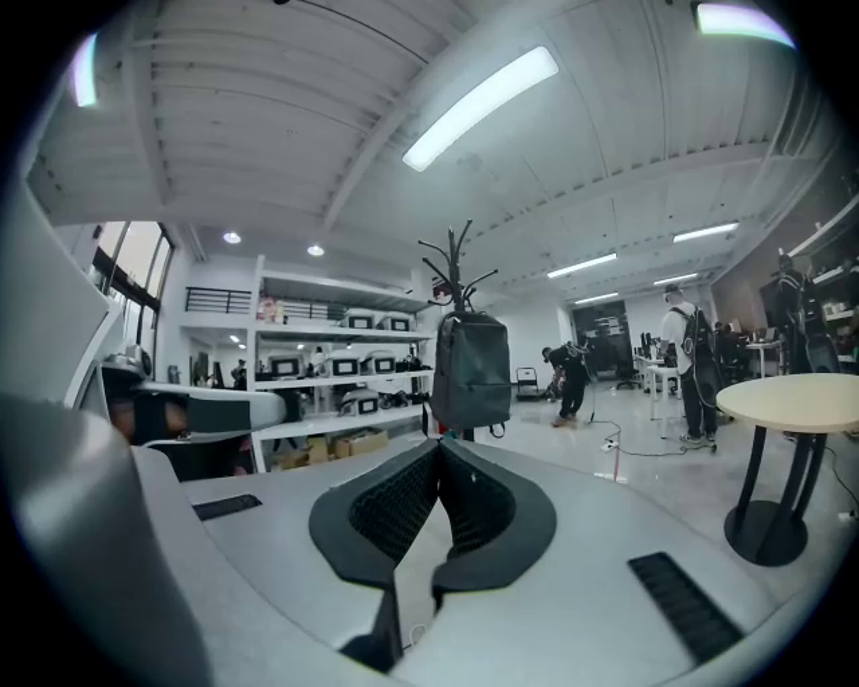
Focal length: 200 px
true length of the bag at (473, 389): 16.4 in
